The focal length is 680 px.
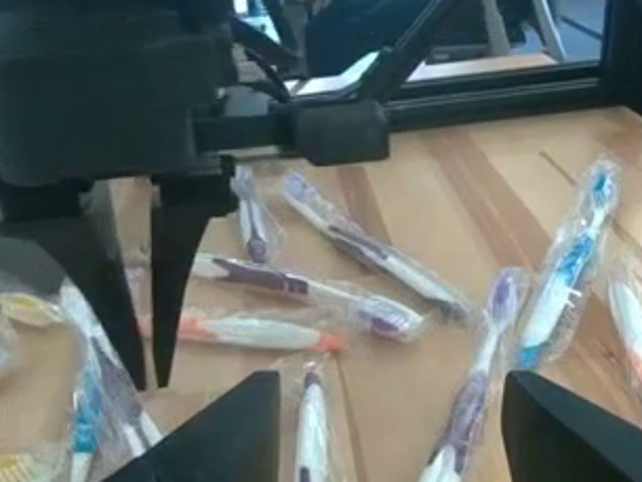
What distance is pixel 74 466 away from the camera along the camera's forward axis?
26.5cm

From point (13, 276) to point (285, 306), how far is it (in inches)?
6.07

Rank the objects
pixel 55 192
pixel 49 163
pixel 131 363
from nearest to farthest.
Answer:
pixel 49 163
pixel 55 192
pixel 131 363

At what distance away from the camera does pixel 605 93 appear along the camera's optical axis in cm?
56.3

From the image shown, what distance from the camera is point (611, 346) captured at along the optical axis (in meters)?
0.298

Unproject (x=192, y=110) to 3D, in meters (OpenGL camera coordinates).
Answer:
(-0.032, 0.032, -0.173)

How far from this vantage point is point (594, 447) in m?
0.076

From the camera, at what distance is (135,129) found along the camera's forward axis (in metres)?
0.172

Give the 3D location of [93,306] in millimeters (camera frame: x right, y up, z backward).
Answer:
(-78, -23, -234)

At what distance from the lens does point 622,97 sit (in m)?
0.561

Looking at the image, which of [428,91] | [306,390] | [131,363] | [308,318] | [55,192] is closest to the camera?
[55,192]

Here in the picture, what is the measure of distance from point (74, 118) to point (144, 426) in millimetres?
159

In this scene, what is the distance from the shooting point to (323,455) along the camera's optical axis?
10.08 inches

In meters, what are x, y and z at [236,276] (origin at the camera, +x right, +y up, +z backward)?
(-0.047, -0.020, -0.380)

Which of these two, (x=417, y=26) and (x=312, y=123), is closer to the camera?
(x=312, y=123)

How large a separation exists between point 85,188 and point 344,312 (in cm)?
15.9

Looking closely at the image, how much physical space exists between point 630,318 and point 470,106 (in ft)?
0.963

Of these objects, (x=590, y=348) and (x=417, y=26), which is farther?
(x=417, y=26)

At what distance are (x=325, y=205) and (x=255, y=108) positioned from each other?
0.701 ft

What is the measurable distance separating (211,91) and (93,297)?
97 millimetres

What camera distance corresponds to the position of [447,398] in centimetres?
28.1

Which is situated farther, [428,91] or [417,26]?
[428,91]

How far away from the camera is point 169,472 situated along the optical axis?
0.225 ft
